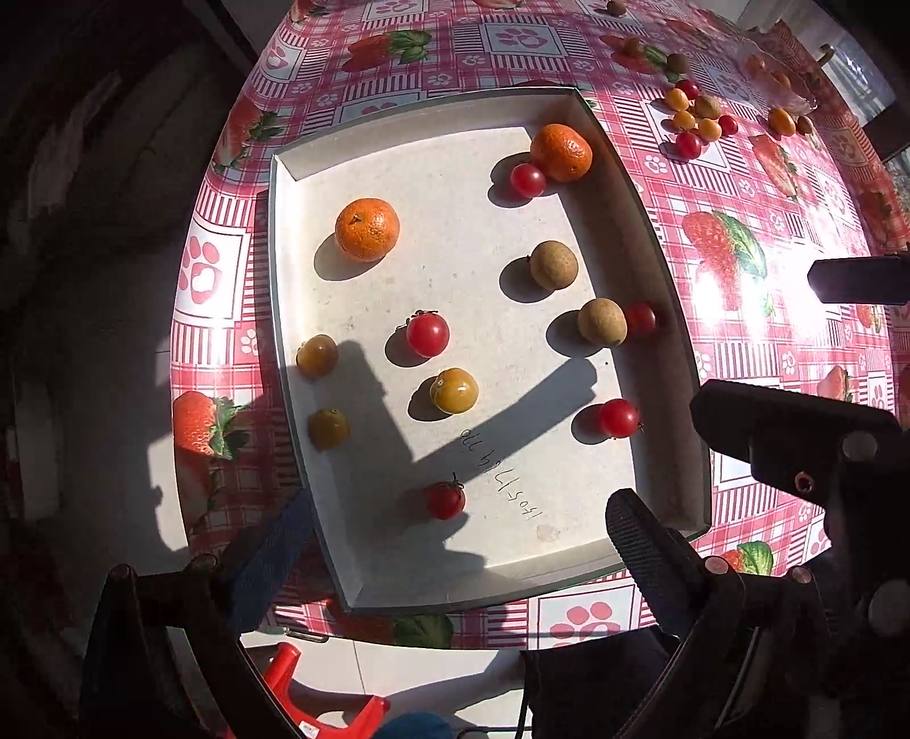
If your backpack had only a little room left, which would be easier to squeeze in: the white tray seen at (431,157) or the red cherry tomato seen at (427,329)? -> the red cherry tomato
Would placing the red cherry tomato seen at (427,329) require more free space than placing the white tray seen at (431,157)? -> no
